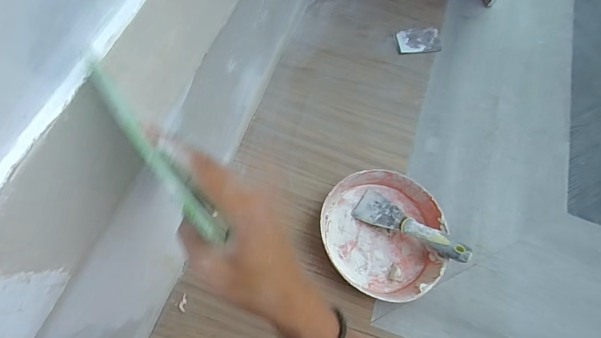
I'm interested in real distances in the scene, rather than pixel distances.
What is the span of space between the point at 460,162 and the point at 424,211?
14.3 cm

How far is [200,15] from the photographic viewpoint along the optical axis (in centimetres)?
31.1

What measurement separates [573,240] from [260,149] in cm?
58.5

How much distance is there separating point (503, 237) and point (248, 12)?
0.563 m

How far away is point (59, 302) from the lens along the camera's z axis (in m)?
0.249

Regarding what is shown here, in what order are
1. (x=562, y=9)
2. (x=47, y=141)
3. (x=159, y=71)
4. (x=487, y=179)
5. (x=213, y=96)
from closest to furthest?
(x=47, y=141)
(x=159, y=71)
(x=213, y=96)
(x=487, y=179)
(x=562, y=9)

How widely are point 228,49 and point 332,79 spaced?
1.032 ft

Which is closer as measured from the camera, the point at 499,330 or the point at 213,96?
the point at 213,96

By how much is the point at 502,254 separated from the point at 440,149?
0.711ft

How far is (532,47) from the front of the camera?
0.748m

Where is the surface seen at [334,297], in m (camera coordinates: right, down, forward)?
(0.054, 0.207, 0.527)

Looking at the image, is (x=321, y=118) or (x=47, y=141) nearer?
(x=47, y=141)

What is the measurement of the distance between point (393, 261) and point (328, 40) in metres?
0.487

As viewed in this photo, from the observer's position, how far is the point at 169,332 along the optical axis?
1.619ft

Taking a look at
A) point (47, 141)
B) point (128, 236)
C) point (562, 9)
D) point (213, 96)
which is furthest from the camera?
point (562, 9)

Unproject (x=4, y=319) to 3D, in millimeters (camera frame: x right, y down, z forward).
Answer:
(-181, 92, 200)

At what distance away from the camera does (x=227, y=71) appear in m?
0.440

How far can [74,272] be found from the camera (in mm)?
253

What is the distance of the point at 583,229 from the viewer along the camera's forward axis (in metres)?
0.584

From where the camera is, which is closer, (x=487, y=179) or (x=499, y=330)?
(x=499, y=330)

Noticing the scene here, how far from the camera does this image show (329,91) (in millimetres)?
678

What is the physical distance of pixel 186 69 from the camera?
1.059ft

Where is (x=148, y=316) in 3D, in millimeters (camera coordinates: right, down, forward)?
(-215, 209, 464)
